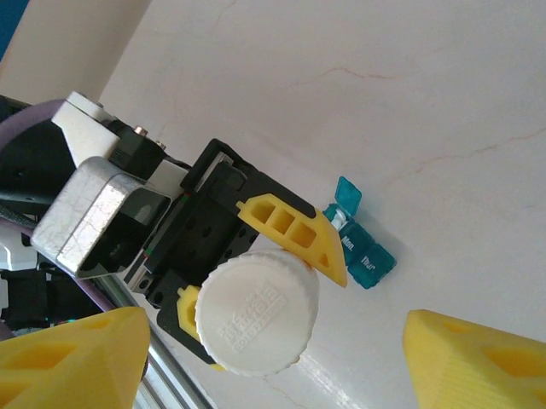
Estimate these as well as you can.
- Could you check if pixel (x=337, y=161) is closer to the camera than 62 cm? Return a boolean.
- True
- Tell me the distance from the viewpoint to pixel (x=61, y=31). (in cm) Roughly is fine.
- Pixel (x=61, y=31) appears at a camera distance of 58 cm.
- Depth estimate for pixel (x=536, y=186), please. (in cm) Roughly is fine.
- The camera depth at pixel (x=536, y=186) is 28 cm.
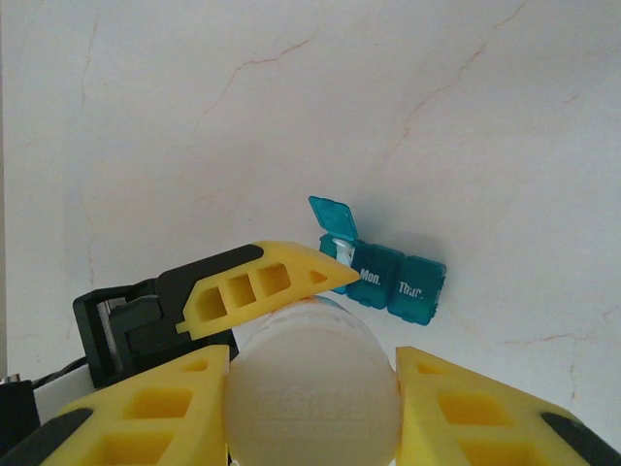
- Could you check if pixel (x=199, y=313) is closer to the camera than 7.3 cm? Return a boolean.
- False
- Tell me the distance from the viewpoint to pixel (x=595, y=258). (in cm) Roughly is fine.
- Pixel (x=595, y=258) appears at a camera distance of 21 cm.
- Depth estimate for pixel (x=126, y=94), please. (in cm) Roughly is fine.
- The camera depth at pixel (x=126, y=94) is 39 cm.
